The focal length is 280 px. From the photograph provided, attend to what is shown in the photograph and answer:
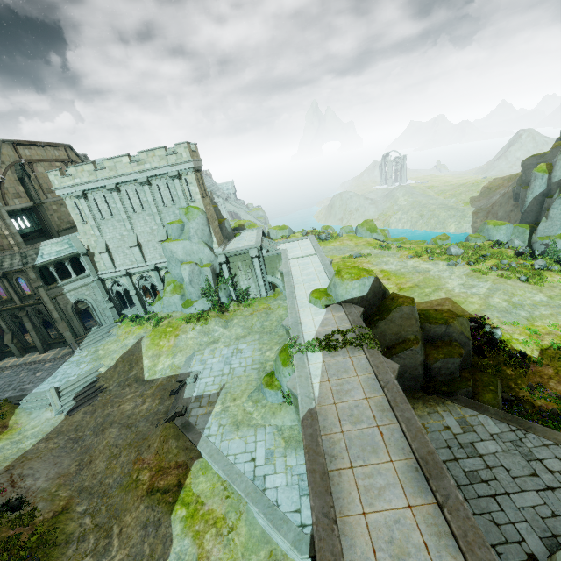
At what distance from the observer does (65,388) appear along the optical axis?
941 inches

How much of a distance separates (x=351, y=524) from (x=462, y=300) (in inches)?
873

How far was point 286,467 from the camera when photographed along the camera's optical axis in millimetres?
14344

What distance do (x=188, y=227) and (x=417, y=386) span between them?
23.9 m

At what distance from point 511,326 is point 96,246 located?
125 ft

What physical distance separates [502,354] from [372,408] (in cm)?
1360

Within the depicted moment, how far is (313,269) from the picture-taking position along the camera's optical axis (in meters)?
24.8

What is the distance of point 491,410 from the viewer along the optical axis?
1498 centimetres

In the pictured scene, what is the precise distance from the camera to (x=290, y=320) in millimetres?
17484

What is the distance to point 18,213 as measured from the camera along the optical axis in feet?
136

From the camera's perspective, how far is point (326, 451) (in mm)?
9773

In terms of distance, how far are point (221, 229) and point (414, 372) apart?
24708 millimetres

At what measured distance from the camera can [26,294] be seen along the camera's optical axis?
27.8 metres

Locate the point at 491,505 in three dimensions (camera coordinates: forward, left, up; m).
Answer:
(11.40, -8.57, -9.14)

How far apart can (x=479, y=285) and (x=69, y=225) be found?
1764 inches

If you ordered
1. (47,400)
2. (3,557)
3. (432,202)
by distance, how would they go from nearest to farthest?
(3,557) < (47,400) < (432,202)

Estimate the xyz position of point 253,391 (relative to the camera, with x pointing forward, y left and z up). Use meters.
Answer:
(19.45, 1.85, -7.69)

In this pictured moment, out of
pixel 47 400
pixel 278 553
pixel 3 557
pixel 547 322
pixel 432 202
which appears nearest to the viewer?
pixel 278 553

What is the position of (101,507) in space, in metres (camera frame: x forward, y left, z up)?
(15.78, 10.09, -12.75)

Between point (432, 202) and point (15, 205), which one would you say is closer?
point (15, 205)

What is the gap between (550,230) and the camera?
29.6m

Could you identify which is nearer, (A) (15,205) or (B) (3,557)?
(B) (3,557)

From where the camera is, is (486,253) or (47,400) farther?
(486,253)
